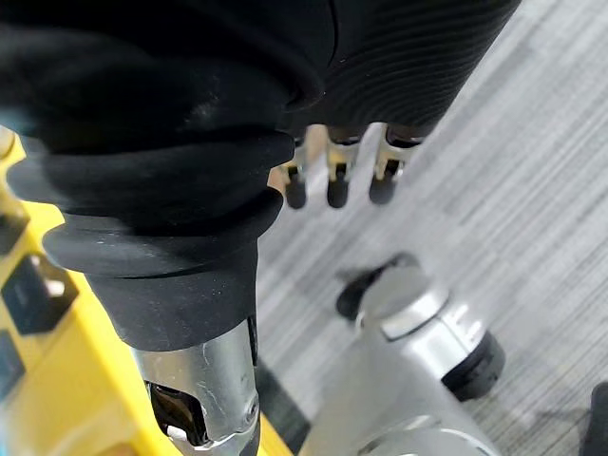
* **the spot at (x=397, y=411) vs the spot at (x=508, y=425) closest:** the spot at (x=397, y=411)
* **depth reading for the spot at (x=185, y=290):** 0.07 m
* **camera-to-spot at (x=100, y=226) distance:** 0.06 m
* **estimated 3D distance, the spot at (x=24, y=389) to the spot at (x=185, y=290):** 0.69 m
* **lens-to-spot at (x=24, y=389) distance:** 0.51 m
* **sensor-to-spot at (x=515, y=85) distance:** 0.53 m
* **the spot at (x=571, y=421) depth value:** 0.49 m
